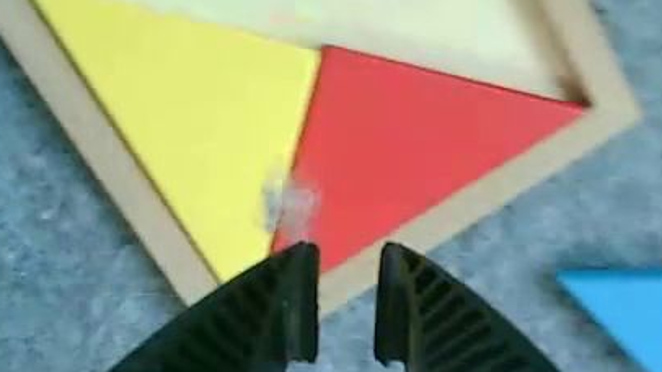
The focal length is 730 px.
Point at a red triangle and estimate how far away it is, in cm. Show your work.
Position in the image: (423, 136)
Opposite edges: (371, 56), (453, 191)
Span in pixels = sqrt((453 - 371)^2 + (191 - 56)^2) = 158 px
Real span: about 3.9 cm
Depth = focal length * real span / span in pixels = 730 * 3.9 / 158 = 18.0 cm
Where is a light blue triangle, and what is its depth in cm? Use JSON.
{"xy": [635, 314], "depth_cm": 19.3}
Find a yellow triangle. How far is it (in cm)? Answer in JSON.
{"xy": [193, 105], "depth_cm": 17.1}
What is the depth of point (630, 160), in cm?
19.5
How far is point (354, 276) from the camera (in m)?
0.182
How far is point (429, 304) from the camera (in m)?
0.109
